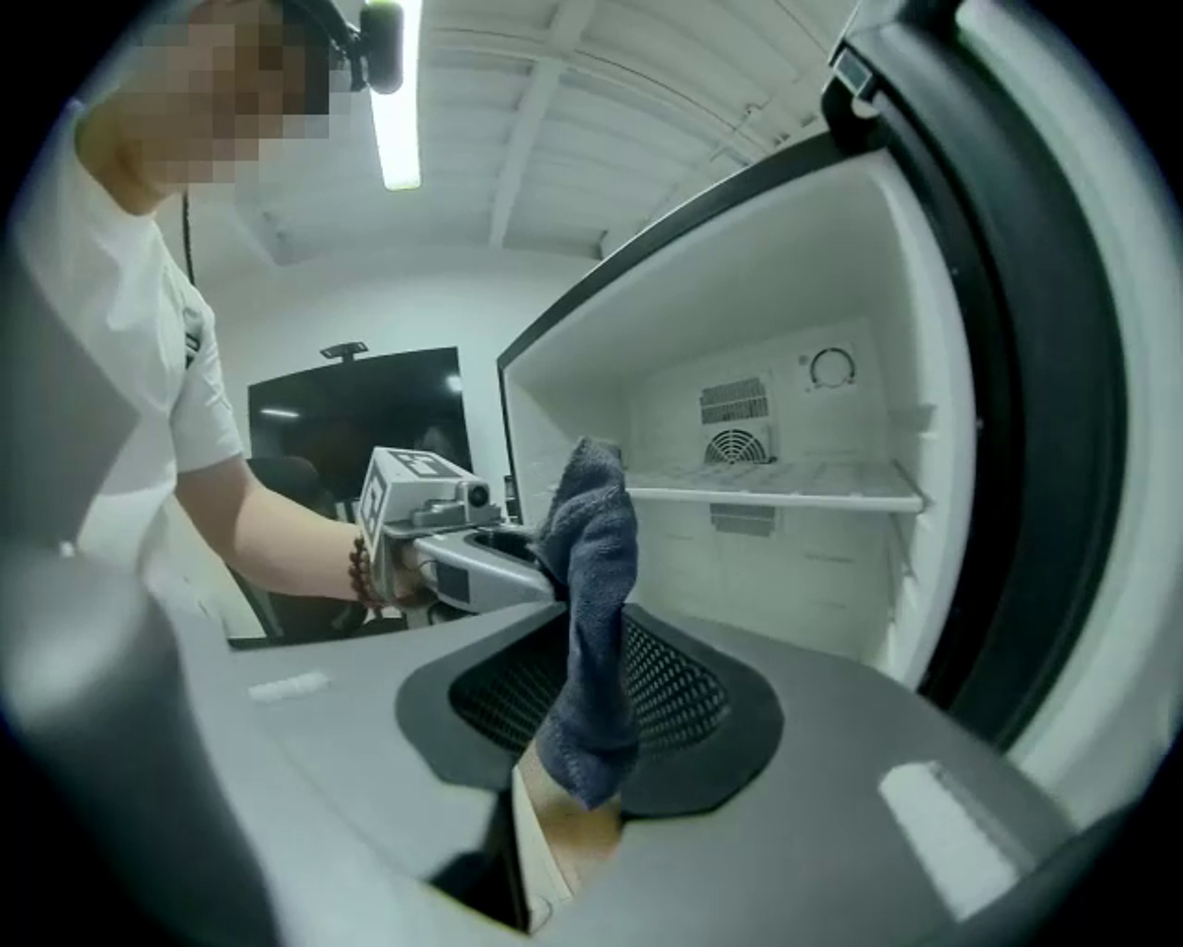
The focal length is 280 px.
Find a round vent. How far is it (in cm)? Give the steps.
Position in the image: (736, 442)
Edges: (708, 446), (764, 446)
Span in the image = 764 - 708 = 56 px
Physical span ≈ 6.9 cm
Distance from the camera = focal length · physical span / span in the image = 280 · 6.9 / 56 = 34.5 cm
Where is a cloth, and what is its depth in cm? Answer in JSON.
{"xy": [592, 553], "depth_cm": 10.2}
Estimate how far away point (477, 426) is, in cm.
173.0
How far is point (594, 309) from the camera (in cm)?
20.0
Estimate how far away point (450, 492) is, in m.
0.20
